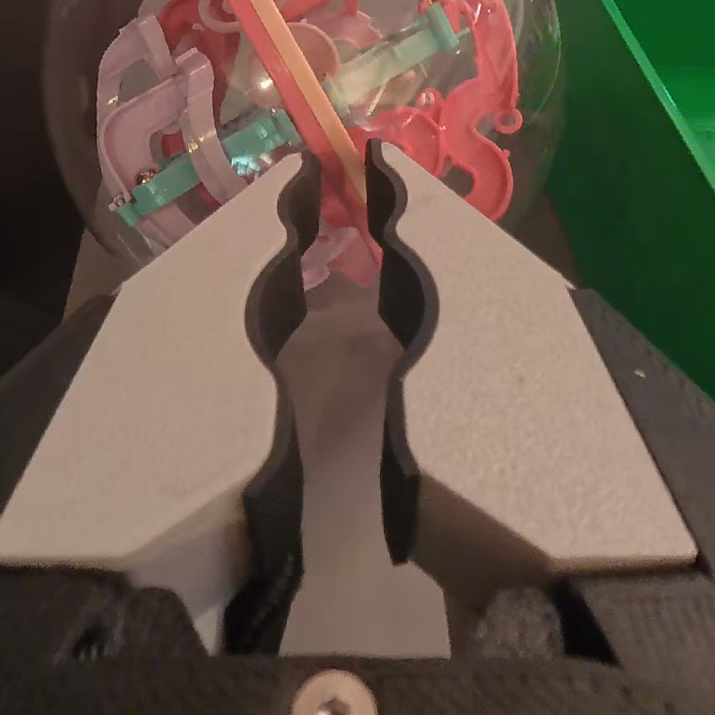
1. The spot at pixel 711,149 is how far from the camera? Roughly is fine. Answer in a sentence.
The spot at pixel 711,149 sits about 0.34 metres away.
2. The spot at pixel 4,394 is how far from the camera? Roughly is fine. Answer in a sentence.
The spot at pixel 4,394 sits about 0.08 metres away.
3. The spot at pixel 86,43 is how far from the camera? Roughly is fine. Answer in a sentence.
The spot at pixel 86,43 sits about 0.16 metres away.
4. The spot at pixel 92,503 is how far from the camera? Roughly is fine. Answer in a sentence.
The spot at pixel 92,503 sits about 0.07 metres away.
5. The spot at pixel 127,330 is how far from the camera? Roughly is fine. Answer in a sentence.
The spot at pixel 127,330 sits about 0.09 metres away.
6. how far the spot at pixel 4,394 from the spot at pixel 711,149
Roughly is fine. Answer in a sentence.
The distance is about 0.35 metres.
